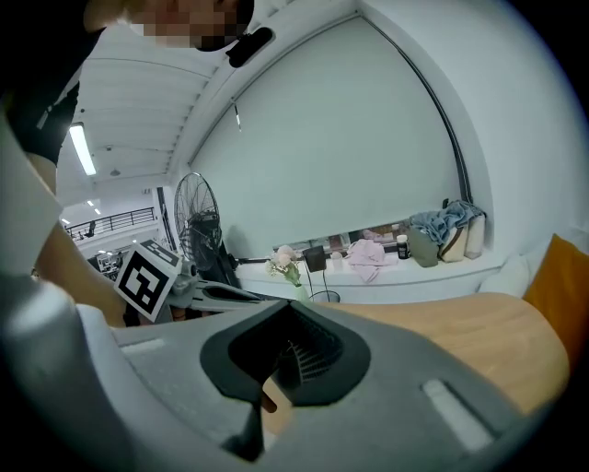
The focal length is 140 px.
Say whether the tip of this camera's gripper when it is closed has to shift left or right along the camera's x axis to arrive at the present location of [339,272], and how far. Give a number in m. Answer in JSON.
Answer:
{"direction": "right", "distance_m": 0.334}

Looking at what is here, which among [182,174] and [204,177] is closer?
[204,177]

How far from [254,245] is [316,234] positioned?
82.6 centimetres

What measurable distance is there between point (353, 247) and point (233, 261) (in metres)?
1.579

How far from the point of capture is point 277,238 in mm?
1425

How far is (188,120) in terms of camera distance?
150.7 cm

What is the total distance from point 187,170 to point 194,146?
606 millimetres

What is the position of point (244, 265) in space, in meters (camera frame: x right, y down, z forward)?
(-0.648, 0.436, 1.791)

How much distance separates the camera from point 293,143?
3.505 ft

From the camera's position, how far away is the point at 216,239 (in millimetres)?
1088

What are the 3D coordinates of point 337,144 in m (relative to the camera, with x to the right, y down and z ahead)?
(0.327, -0.653, 0.899)

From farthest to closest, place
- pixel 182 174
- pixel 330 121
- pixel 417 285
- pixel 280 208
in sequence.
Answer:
pixel 182 174 → pixel 280 208 → pixel 330 121 → pixel 417 285

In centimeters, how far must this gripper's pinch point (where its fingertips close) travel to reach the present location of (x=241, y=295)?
13.2

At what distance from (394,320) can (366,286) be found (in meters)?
0.513

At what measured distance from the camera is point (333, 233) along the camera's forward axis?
1.104 m

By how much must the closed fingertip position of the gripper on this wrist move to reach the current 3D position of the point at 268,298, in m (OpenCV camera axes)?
(-0.244, 0.611, 1.240)

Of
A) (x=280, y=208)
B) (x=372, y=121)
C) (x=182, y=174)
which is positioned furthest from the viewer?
(x=182, y=174)

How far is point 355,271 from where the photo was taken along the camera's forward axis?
34.24 inches

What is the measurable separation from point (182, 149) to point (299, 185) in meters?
2.360

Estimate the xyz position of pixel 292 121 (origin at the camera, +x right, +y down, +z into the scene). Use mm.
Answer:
(-4, -963, 1013)

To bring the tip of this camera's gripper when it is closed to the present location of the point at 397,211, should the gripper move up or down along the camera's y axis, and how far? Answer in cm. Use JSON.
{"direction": "up", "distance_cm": 20.3}

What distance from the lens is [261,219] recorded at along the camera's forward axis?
147.6 cm

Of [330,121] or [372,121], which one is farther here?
[330,121]

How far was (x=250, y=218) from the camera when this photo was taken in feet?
5.148

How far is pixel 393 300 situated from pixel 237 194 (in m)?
1.814

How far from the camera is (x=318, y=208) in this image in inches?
43.81

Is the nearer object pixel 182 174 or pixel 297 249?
pixel 297 249
